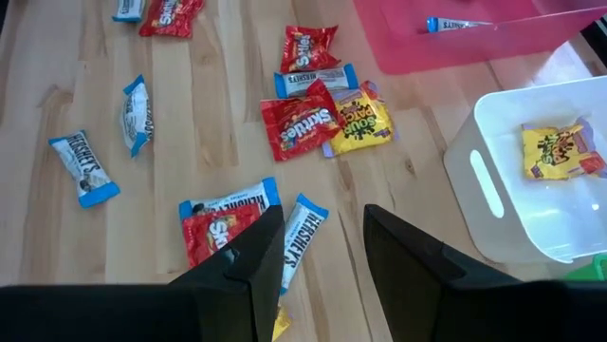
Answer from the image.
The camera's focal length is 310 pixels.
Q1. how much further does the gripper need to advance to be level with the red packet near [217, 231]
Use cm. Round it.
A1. The red packet near [217, 231]: 14cm.

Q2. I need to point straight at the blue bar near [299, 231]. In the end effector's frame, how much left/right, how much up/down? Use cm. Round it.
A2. Shift 1cm to the left and 9cm down.

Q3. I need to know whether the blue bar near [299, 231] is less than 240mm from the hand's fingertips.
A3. Yes.

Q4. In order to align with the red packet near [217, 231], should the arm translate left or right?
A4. My answer: left.

